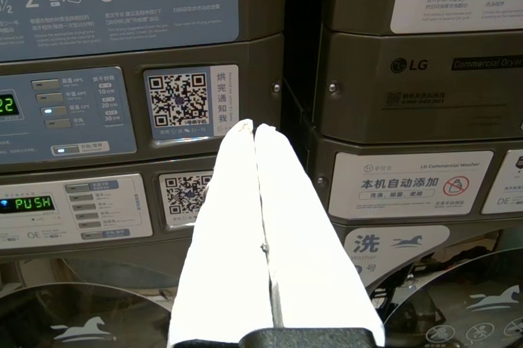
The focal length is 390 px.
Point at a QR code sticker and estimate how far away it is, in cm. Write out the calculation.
Location: (180, 100)
Opposite edges: (151, 101), (208, 98)
Span in the image = sqrt((208 - 151)^2 + (101 - 98)^2) = 57 px
True span: about 6.2 cm
Distance = focal length * true span / span in the image = 390 * 6.2 / 57 = 42.4 cm
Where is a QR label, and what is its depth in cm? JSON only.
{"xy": [183, 186], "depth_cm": 49.3}
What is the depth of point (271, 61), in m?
0.426
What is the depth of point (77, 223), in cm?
50.7
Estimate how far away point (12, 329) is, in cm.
66.7
